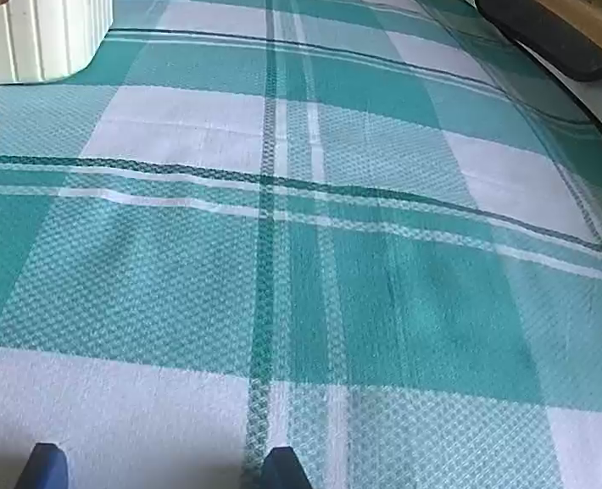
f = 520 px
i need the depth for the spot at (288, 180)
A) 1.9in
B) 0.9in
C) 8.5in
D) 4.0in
C
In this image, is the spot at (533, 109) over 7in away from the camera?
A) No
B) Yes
B
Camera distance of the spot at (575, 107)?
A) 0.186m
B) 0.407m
B
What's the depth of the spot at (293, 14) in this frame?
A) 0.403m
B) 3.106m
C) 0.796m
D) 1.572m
A
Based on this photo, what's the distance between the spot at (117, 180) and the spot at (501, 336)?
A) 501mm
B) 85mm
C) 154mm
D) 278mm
C
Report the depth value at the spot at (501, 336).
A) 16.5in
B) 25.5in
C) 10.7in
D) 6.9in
D
